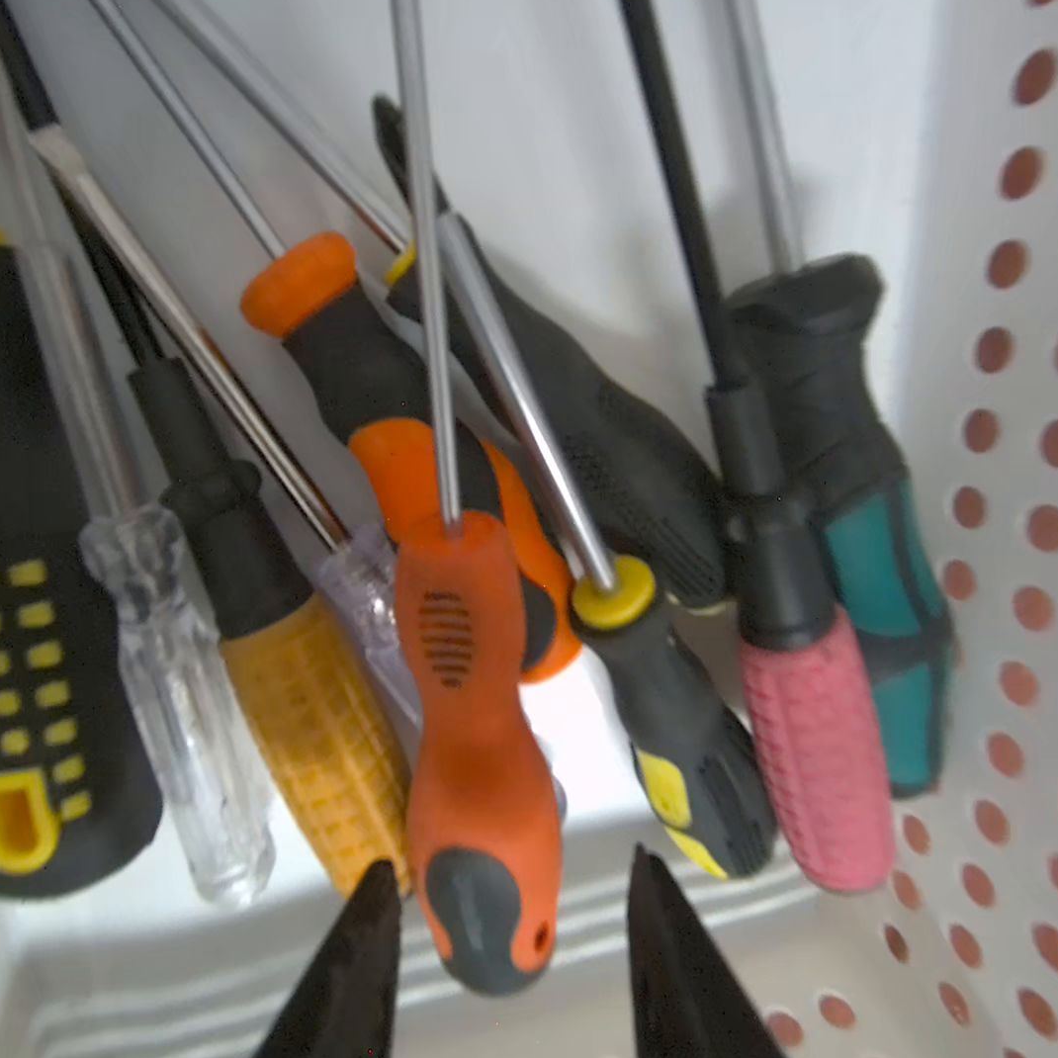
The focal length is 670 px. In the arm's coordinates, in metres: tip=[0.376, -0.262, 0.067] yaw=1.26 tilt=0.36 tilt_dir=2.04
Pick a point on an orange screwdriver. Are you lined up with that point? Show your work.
Orange screwdriver: pixel (485, 820)
Going straight down, the gripper lands at: (495, 821)
Gap right in the image ≈ -0.001 m
Gap up in the image ≈ 0.001 m
Image right, in the arm's axes = (cos(yaw), sin(yaw)) = (cos(1.26), sin(1.26)) = (0.306, 0.952)
Image up, in the arm's axes = (-sin(yaw), cos(yaw)) = (-0.952, 0.306)
Move = gap right * image right + gap up * image up = -0.001 * (0.306, 0.952) + 0.001 * (-0.952, 0.306) = (-0.001, -0.001) m
New position = tip + move = (0.376, -0.262) + (-0.001, -0.001) = (0.375, -0.263) m
Length of the move = sqrt((-0.001)^2 + (-0.001)^2) = 0.001 m
Lined up (within 0.02 m)? 0.001 < 0.02, so yes
